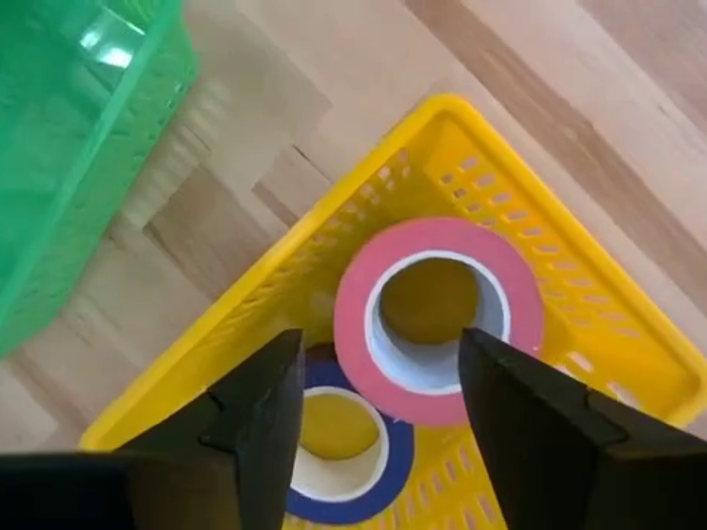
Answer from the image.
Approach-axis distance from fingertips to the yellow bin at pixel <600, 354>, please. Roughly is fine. ~2 inches
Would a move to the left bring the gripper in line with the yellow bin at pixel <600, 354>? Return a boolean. False
